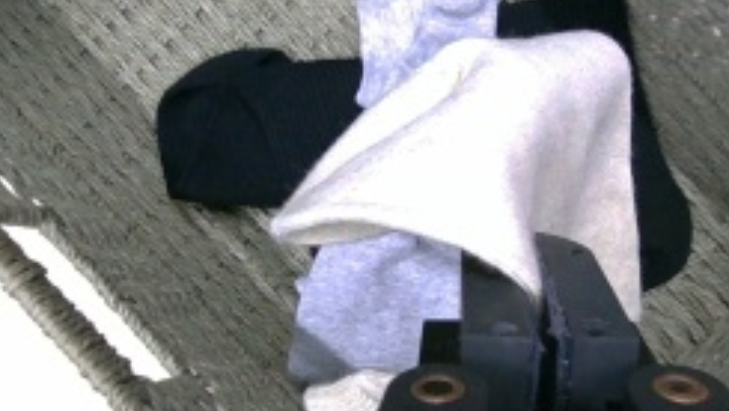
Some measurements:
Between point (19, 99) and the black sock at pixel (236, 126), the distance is 11.7 cm.
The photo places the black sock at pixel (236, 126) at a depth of 31.8 cm.
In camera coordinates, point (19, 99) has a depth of 35.4 cm.
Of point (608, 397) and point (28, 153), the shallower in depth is point (608, 397).
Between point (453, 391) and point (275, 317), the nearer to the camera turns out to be point (453, 391).
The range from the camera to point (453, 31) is 29.7 cm.
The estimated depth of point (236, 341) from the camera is 32.7 cm.
